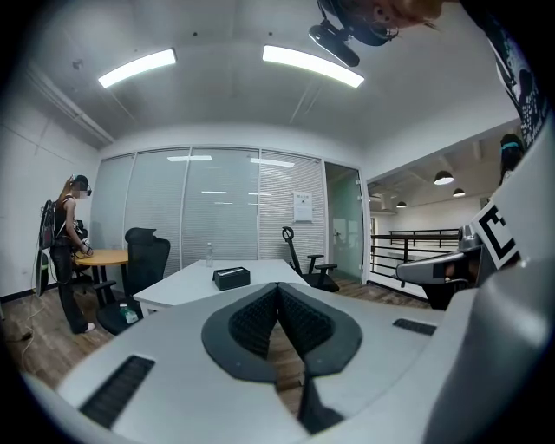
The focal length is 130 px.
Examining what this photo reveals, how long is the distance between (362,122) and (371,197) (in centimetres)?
188.8

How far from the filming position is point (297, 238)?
6.364 feet

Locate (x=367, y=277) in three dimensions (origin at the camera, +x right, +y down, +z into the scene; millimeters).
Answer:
(1823, 1118, 2164)

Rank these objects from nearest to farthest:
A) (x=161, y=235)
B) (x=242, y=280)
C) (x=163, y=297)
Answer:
(x=163, y=297), (x=242, y=280), (x=161, y=235)

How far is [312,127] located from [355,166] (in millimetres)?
1183

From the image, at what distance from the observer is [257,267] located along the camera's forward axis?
1214mm

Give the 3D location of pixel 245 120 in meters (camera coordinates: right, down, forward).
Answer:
(-0.511, -1.760, 1.926)

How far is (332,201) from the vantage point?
8.363 feet

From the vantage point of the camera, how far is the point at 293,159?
2.044m

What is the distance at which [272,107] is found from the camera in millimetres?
2028

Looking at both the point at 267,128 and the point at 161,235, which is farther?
the point at 267,128

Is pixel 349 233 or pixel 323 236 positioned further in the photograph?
pixel 349 233

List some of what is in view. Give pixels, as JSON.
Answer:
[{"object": "person", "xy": [67, 252]}]

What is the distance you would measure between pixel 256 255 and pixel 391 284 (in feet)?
8.115

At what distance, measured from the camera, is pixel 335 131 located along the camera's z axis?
2.287m

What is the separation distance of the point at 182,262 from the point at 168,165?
4.922ft

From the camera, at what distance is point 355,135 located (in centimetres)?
241.4

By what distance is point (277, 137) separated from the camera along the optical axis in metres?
2.021
